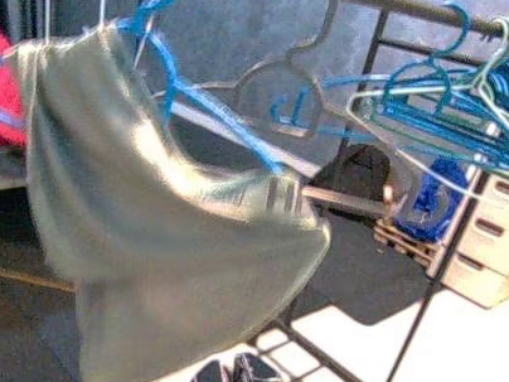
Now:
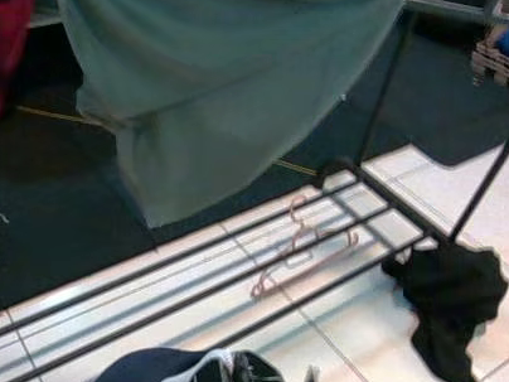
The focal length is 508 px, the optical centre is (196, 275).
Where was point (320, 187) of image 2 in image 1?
[254, 345]
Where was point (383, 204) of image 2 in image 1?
[315, 363]
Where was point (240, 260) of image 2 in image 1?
out of view
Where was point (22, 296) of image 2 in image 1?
out of view
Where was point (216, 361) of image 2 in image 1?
on the gripper
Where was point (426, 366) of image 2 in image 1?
out of view
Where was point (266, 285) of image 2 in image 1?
out of view
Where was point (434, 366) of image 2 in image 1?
out of view
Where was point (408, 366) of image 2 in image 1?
out of view
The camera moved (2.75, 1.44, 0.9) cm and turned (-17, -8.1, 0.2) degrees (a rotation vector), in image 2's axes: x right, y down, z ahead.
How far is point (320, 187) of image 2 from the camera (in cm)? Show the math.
In image 1: (254, 345)
Lens distortion: small
Without the rotation = (254, 345) rotated by (17, 8.1, -0.2) degrees = (329, 192)
Shift in x = 329 − 320 = 9 px, too small to triangulate
Depth by eye ≈ 137.5 cm
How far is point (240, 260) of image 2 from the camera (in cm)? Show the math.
In image 1: out of view, so can't triangulate
Depth by eye ≈ 119.9 cm
